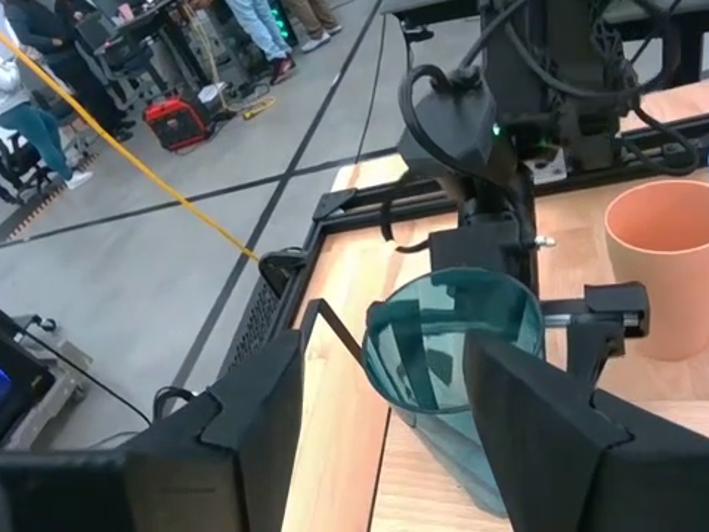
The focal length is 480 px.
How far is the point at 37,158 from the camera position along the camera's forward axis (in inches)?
168.51

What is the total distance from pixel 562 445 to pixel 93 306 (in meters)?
2.99

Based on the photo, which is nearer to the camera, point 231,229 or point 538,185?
point 538,185

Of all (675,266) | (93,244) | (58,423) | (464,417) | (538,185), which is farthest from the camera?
(93,244)

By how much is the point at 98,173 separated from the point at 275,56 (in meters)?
2.05

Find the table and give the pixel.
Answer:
(346,318)

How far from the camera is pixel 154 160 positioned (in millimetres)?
4168

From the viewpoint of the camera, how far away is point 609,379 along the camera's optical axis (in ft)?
1.29

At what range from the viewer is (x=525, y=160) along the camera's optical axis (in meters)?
0.38

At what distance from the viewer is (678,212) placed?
37.0 cm

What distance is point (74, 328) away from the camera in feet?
8.34

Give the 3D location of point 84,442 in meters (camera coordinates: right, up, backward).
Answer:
(-1.071, -0.701, -1.847)

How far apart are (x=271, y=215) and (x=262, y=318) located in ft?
6.86

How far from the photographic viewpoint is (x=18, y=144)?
13.783 ft

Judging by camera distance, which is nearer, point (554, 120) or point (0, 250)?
point (554, 120)

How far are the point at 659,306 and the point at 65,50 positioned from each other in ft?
16.86

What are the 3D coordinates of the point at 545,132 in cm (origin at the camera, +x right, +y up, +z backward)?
(14.1, 9.9, -35.7)

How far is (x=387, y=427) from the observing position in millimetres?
393
